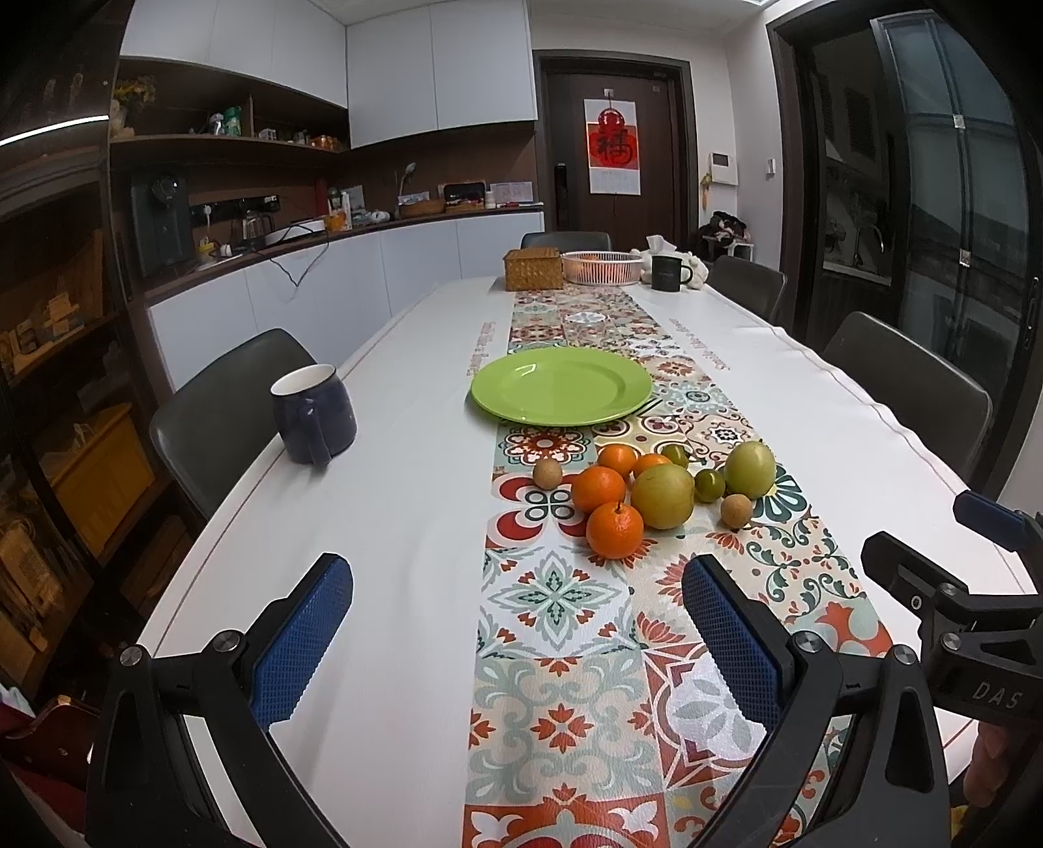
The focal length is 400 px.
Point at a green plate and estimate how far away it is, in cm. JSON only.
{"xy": [545, 387], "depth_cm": 50.5}
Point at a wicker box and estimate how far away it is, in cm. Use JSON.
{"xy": [530, 269], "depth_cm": 101.7}
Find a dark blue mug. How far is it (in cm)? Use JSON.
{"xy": [317, 425], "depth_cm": 35.9}
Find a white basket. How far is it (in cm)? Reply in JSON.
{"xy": [581, 266], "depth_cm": 106.6}
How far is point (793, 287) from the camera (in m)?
1.62
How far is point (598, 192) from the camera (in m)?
2.15
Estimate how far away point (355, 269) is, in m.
1.63
